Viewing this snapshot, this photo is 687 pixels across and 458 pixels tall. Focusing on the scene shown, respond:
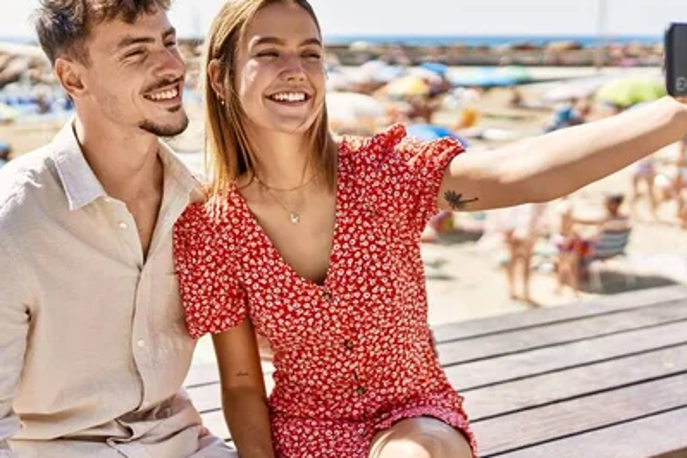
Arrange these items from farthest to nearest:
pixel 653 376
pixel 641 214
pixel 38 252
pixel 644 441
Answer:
pixel 641 214
pixel 653 376
pixel 644 441
pixel 38 252

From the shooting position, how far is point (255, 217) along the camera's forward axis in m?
2.16

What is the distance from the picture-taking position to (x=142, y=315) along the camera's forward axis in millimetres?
2043

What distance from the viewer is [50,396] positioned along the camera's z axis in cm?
199

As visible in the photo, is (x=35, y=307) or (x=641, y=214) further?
(x=641, y=214)

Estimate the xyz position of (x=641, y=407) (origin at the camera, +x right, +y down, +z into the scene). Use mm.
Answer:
(798, 478, 2803)

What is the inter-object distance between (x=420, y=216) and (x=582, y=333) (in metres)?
1.53

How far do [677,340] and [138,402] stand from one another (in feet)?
6.59

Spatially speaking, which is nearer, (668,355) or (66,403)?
(66,403)

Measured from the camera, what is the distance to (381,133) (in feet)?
7.35

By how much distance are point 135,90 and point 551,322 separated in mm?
2063

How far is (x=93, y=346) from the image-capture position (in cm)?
200

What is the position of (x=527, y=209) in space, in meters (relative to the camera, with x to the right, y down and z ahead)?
(1.62, -0.17, 9.27)

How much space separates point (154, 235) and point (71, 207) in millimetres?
182

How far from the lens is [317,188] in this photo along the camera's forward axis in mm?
2203

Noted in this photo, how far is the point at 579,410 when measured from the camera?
2781 millimetres

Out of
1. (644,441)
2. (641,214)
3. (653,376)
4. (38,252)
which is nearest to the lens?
(38,252)

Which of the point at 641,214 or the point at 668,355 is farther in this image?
the point at 641,214

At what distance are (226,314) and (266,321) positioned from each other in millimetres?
82

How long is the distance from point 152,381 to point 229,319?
20 centimetres

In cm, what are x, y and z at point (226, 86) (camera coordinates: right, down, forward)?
(-24, -29, 218)

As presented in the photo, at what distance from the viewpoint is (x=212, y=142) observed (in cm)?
224

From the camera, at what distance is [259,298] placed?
212 cm
